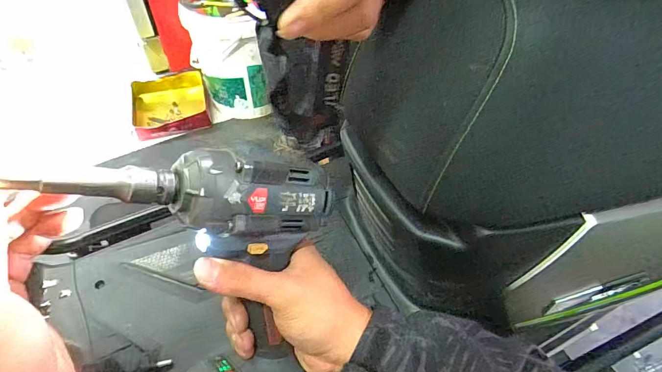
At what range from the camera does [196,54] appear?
47.26 inches

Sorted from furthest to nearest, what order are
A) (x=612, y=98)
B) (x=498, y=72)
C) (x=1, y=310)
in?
(x=612, y=98) → (x=498, y=72) → (x=1, y=310)

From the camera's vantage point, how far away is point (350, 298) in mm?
303

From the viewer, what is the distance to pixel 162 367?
47.0cm

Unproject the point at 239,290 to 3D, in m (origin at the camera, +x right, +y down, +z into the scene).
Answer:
(-0.062, 0.071, 0.263)

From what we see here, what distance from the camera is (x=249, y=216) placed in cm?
25.6

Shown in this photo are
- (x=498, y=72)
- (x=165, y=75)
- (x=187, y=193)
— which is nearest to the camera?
(x=187, y=193)

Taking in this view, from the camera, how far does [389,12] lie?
0.329 meters

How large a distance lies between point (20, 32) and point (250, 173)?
1.842 metres

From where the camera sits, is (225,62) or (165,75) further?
(165,75)

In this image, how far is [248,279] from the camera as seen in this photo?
26.5cm

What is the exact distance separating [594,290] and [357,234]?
0.299m

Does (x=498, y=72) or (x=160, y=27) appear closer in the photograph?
(x=498, y=72)

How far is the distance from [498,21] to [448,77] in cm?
4.9

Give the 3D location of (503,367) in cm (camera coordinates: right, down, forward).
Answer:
(12.4, 13.1, 28.0)

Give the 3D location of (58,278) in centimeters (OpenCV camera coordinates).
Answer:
(-38.0, 12.9, 54.1)

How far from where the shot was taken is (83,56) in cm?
151.1

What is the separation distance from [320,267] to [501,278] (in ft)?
0.665

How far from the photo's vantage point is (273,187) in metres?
0.264

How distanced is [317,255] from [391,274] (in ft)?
0.802

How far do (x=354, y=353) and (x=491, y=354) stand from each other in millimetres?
101

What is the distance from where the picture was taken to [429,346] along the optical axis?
0.920 feet

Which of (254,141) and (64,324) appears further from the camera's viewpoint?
(254,141)
